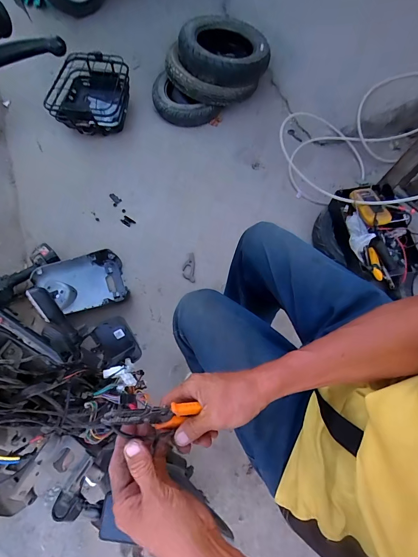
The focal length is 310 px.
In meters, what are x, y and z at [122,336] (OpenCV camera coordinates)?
(-0.155, 0.104, 0.552)

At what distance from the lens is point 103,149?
1266 mm

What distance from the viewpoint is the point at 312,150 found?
1.316 meters

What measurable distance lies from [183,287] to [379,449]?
0.866 metres

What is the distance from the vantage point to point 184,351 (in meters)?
0.676

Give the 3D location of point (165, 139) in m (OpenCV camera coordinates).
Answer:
(-0.184, -0.580, 1.314)

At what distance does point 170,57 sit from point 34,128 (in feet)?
2.005

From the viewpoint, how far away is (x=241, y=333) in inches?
22.50

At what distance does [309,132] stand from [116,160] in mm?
813

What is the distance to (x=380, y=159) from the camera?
1.317m

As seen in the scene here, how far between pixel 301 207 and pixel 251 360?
2.984 ft

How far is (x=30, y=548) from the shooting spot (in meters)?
0.852

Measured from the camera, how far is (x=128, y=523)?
0.297 metres

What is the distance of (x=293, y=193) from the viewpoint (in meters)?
1.277

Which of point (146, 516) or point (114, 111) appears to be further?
point (114, 111)

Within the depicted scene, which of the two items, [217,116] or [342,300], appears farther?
[217,116]

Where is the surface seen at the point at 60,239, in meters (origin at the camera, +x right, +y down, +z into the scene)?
(-0.567, -0.150, 1.185)

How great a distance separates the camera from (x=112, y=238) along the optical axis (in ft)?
3.939

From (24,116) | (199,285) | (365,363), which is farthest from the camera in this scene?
(24,116)

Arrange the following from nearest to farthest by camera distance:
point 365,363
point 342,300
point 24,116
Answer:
point 365,363
point 342,300
point 24,116

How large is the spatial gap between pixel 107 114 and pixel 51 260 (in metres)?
0.604

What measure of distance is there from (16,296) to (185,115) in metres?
0.938
